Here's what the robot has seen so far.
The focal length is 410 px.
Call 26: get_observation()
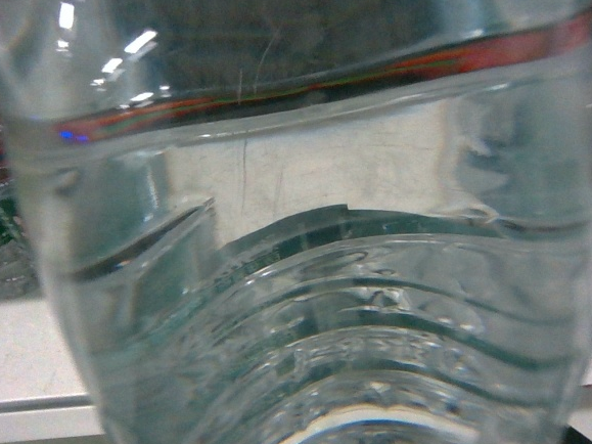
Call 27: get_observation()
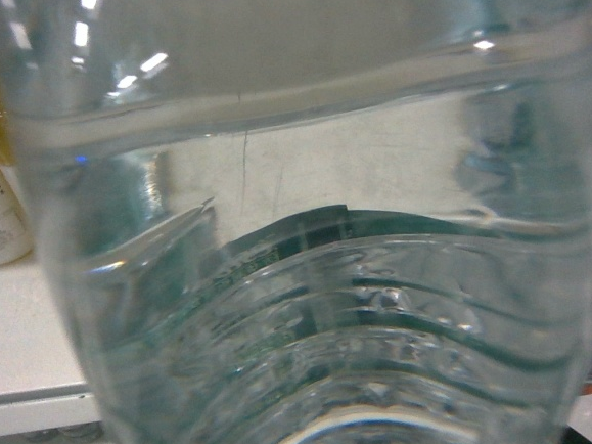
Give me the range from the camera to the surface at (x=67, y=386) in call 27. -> 29.8 centimetres.
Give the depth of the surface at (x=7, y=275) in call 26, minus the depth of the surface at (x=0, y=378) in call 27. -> 7.8 centimetres.
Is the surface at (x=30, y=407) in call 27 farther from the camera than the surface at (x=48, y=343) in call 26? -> No.
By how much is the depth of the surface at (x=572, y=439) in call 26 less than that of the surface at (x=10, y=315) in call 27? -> 29.5 centimetres.
